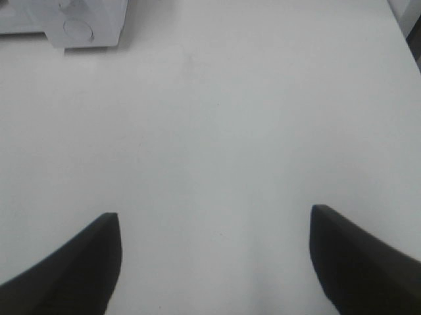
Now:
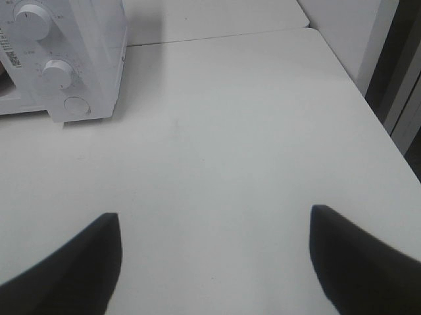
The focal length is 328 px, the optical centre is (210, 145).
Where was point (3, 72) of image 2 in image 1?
out of view
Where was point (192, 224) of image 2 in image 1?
[203, 174]
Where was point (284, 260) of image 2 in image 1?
[298, 221]
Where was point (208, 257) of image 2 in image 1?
[218, 211]
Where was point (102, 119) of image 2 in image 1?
[107, 48]
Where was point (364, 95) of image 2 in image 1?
[406, 37]
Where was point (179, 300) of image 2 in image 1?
[186, 253]
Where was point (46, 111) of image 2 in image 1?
[44, 34]
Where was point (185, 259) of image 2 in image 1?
[194, 211]
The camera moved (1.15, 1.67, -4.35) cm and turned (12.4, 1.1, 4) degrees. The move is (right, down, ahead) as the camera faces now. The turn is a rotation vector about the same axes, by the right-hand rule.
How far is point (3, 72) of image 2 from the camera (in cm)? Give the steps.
In image 1: out of view, so can't triangulate
Depth ≈ 55.0 cm
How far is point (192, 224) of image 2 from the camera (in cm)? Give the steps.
In image 1: (203, 174)
Lens distortion: small
Without the rotation = (203, 174) rotated by (-12.4, -1.1, -4) degrees = (201, 249)
Parallax in y = 249 - 224 = 25 px
Pixels from centre = 249 - 145 = 104 px
Depth = (focal length · move down - pixels from centre · move ahead) / parallax = (328 · 1.67 - 104 · (-4.35)) / 25 = (547.76 - (-452.4)) / 25 = 1000.16 / 25 = 40.0 cm
